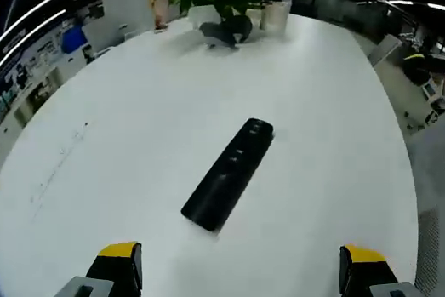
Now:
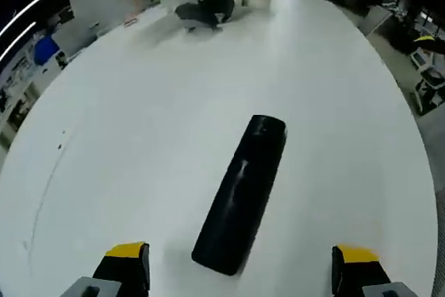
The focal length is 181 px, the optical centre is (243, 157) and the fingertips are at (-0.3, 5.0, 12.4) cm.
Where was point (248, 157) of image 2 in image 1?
[241, 147]
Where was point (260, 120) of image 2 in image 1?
[254, 122]
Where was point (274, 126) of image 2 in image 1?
[264, 128]
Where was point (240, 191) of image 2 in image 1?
[229, 170]
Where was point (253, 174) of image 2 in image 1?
[241, 160]
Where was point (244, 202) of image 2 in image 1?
[231, 179]
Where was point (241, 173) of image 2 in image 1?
[233, 158]
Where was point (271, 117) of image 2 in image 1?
[263, 121]
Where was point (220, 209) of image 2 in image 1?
[211, 181]
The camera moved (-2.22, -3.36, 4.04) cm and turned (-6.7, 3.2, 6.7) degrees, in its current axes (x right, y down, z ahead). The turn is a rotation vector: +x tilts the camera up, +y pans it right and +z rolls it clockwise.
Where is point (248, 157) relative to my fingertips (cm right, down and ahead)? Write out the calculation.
In image 1: (241, 147)
Lens distortion: small
With the camera's turn undone = (241, 147) rotated by (6.7, -3.2, -6.7) degrees = (228, 126)
Parallax in y = 126 - 157 = -31 px
Pixels from centre = 126 - 157 = -31 px
Depth = (focal length * move down - pixels from centre * move ahead) / parallax = (181 * (-3.36) - (-31) * 4.04) / (-31) = (-608.16 - (-125.24)) / (-31) = -482.92 / (-31) = 15.6 cm
Right of the camera = (x - centre x) * depth / focal length = (248 - 243) * 15.6 / 181 = 0.4 cm
Down from the camera = (y - centre y) * depth / focal length = (157 - 157) * 15.6 / 181 = 0.0 cm
From the fingertips = (right, down, depth) - fingertips = (0.4, 0.0, 15.6) - (-0.3, 5.0, 12.4) = (0.7, -5.0, 3.2) cm
Between the fingers? no
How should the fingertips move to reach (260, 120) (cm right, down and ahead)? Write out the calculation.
In image 1: (254, 122)
Lens distortion: small
With the camera's turn undone = (254, 122) rotated by (6.7, -3.2, -6.7) degrees = (239, 99)
Parallax in x = 239 - 260 = -21 px
Pixels from centre = 239 - 243 = -4 px
Depth = (focal length * move right - pixels from centre * move ahead) / parallax = (181 * (-2.22) - (-4) * 4.04) / (-21) = (-401.82 - (-16.16)) / (-21) = -385.66 / (-21) = 18.4 cm
Right of the camera = (x - centre x) * depth / focal length = (260 - 243) * 18.4 / 181 = 1.7 cm
Down from the camera = (y - centre y) * depth / focal length = (120 - 157) * 18.4 / 181 = -3.8 cm
From the fingertips = (right, down, depth) - fingertips = (1.7, -3.8, 18.4) - (-0.3, 5.0, 12.4) = (2.0, -8.8, 6.0) cm
Between the fingers? no
